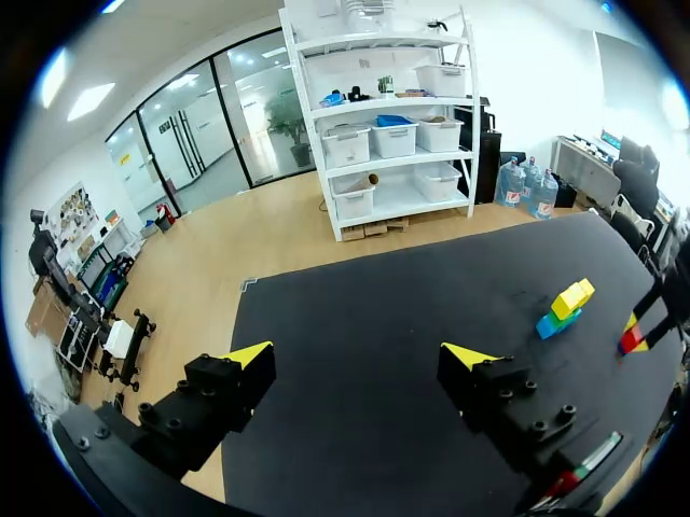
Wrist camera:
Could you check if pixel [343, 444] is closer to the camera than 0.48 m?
yes

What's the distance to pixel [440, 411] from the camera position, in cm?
23.8 cm

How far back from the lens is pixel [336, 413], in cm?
26.0 cm

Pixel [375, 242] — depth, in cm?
166.9 cm

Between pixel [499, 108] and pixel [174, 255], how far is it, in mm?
3824 mm

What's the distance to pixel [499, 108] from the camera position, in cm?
142.5 cm

